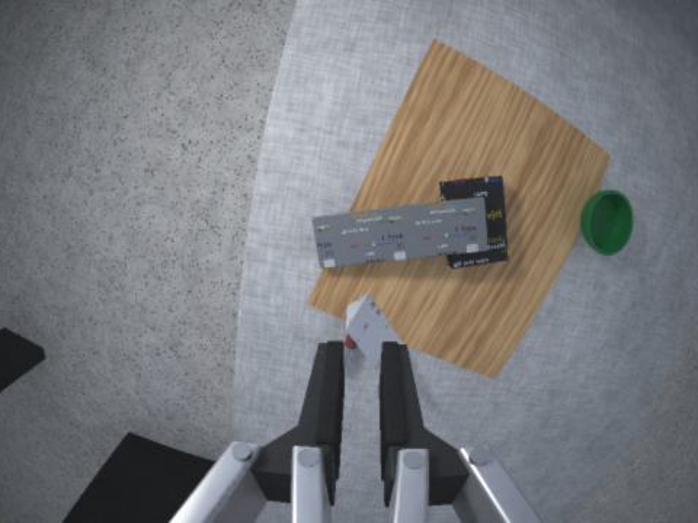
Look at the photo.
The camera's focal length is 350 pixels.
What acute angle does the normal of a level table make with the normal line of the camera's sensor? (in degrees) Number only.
14
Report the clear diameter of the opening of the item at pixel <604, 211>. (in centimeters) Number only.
6.9
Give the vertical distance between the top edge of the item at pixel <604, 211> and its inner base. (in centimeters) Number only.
2.3
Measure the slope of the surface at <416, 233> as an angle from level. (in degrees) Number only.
9
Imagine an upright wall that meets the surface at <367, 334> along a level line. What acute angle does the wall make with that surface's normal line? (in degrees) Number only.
66
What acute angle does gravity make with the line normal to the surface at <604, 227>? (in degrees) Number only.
0
